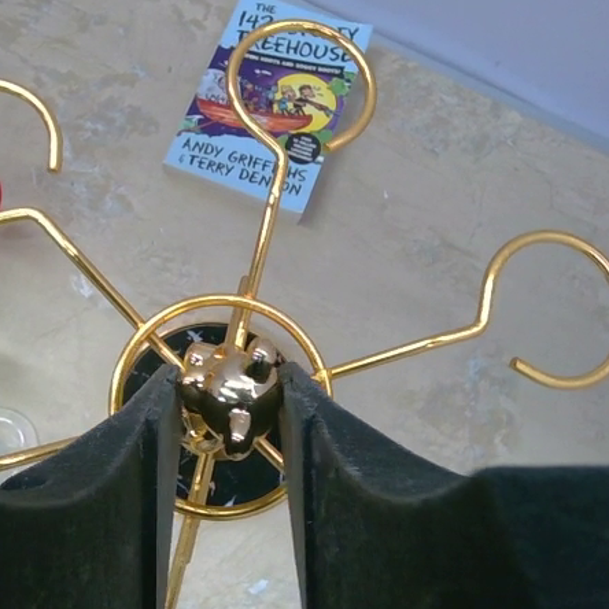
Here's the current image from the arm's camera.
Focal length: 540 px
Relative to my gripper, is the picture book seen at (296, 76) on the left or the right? Right.
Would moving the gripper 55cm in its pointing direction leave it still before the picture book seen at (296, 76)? No.
